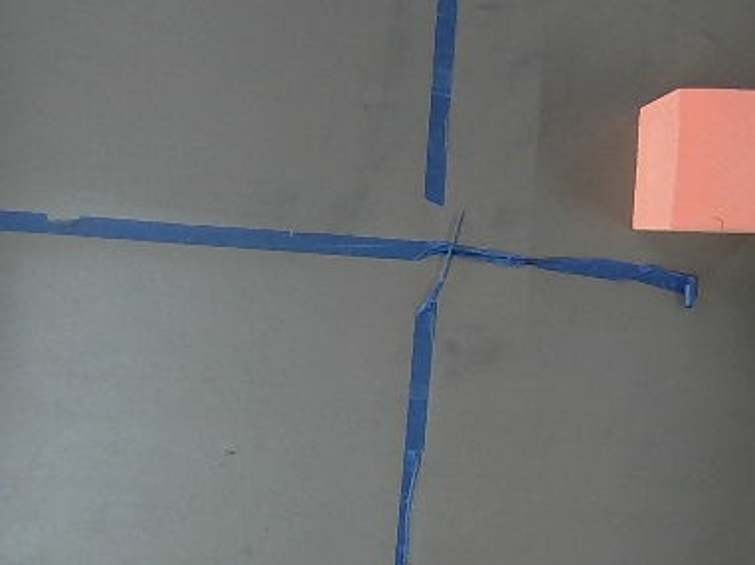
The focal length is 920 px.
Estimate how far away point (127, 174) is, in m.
0.449
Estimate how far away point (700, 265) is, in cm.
46.0
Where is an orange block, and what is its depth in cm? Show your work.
Location: (724, 155)
Opposite edges: (722, 232), (726, 90)
Size in the image = √((726 - 722)² + (232 - 90)²) = 142 px
Actual size ≈ 6.0 cm
Depth = focal length × actual size / size in the image = 920 × 6.0 / 142 = 38.9 cm
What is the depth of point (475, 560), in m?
0.475
